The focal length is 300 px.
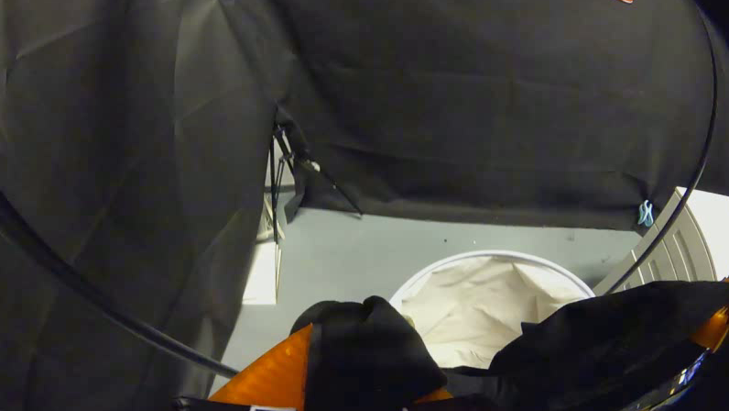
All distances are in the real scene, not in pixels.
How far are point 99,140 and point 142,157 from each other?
0.402 feet

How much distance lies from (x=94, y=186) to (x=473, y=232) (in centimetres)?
107.5

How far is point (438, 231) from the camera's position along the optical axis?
98.0cm

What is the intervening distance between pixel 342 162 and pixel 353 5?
22.72 inches

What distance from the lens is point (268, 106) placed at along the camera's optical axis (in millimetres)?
838

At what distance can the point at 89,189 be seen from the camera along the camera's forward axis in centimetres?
34.8

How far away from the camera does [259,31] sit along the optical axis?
0.669m

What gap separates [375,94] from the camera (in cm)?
78.6

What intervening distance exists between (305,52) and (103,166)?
2.056ft

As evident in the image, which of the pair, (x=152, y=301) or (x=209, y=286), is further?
(x=209, y=286)

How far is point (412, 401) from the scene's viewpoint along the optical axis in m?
0.081

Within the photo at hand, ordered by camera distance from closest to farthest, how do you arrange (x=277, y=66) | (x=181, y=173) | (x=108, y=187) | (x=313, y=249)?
(x=108, y=187) → (x=181, y=173) → (x=277, y=66) → (x=313, y=249)

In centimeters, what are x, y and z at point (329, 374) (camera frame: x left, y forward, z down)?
(1.1, 9.6, 7.5)

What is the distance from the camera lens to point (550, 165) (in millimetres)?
837

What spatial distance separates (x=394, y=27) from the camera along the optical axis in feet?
2.062

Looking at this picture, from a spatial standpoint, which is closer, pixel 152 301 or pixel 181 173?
pixel 152 301

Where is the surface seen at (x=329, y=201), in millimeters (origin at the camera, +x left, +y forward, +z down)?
(125, 1036, -16)

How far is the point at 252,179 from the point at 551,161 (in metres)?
0.975

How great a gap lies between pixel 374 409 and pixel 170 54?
0.790 metres

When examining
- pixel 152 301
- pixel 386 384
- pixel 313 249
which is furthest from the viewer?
pixel 313 249

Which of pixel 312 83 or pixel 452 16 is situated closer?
pixel 452 16

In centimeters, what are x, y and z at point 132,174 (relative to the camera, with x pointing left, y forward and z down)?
(46.8, 45.6, -6.9)

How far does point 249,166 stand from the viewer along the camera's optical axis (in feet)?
2.692
